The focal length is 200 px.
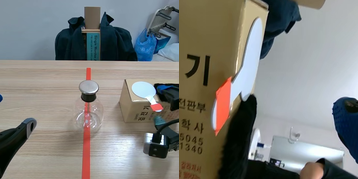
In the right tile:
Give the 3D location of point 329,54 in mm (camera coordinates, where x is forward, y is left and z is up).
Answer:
(1413, -418, 241)

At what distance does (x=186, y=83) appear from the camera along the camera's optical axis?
13.8 cm

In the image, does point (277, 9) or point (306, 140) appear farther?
point (306, 140)

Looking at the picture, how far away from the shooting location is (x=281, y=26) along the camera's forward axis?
1.864ft

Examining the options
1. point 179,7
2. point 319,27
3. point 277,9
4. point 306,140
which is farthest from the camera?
point 306,140

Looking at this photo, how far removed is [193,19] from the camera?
12.5 centimetres

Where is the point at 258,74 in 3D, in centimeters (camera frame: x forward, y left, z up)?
(185.3, 8.7, 13.3)

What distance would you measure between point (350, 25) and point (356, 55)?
26.2cm

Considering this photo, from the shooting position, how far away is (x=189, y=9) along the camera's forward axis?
4.84 inches

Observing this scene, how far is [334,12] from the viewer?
1.12 meters

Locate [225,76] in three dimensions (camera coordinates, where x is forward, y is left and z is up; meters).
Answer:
(0.134, 0.028, 0.009)

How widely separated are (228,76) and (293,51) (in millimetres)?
1383

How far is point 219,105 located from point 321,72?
157.0 centimetres

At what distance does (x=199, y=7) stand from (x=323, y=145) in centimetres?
269.4

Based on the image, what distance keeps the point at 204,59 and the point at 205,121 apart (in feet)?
0.15

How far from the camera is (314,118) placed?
2.39m

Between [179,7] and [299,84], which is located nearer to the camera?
[179,7]

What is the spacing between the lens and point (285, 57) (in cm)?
155.4

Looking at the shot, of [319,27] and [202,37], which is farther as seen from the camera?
[319,27]

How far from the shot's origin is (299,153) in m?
2.80

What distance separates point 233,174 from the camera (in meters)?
0.15

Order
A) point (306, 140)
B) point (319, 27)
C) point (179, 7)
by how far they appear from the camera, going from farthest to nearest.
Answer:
point (306, 140) → point (319, 27) → point (179, 7)

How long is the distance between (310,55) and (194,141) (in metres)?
1.40
